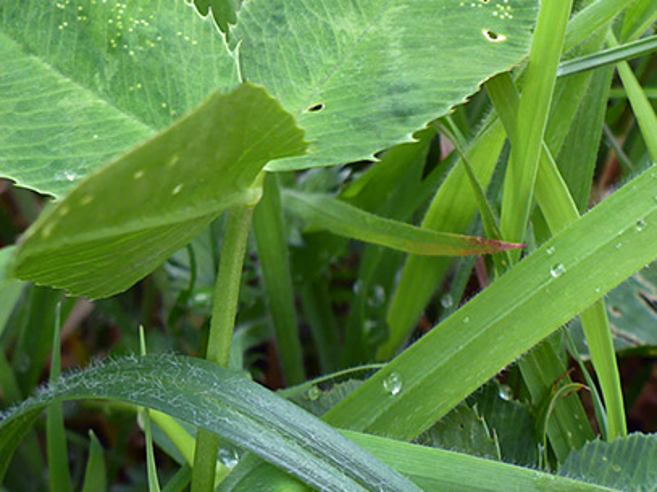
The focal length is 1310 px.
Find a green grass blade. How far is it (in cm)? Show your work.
Pixel: (383, 228)
Endpoints: (284, 202), (518, 247)
Span in the image = √((518 - 284)² + (247 - 202)²) = 238 px
True span ≈ 1.8 cm
Distance = focal length × true span / span in the image = 1310 × 1.8 / 238 = 9.9 cm
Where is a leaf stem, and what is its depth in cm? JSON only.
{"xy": [223, 333], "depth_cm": 8.1}
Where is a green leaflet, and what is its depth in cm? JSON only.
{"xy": [39, 50], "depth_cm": 8.1}
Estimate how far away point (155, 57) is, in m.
0.081
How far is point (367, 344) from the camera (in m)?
0.106
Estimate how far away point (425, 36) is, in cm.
8.3
